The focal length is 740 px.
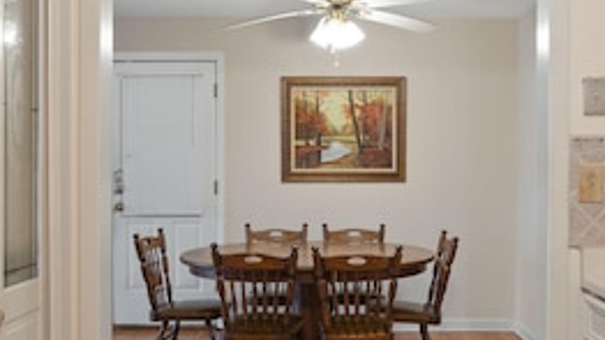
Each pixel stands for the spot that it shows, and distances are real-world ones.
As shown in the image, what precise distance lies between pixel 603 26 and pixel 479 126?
3214 millimetres

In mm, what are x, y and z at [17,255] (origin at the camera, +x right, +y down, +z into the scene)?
(-817, 248, 2171)

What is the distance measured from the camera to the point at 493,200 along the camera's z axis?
558 cm

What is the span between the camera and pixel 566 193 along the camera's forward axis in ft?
7.80

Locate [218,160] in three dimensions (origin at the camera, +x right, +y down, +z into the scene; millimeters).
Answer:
(-638, -68, 5722)

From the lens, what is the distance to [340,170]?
18.5 feet

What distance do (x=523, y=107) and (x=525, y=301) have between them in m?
1.44

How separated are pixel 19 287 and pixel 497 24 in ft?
14.4

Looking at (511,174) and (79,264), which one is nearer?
(79,264)

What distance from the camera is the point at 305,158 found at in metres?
5.66

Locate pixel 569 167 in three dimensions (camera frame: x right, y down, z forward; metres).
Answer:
(0.88, -0.01, 2.38)

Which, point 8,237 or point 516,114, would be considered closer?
point 8,237

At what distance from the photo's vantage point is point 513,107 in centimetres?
556

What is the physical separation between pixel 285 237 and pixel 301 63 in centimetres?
153

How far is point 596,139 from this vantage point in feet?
7.78

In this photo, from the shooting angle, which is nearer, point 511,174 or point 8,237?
point 8,237

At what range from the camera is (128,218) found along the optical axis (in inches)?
230

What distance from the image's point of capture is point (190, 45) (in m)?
5.74

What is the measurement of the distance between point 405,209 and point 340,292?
1917 millimetres

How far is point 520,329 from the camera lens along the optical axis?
542 centimetres

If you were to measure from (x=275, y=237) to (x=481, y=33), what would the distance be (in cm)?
226
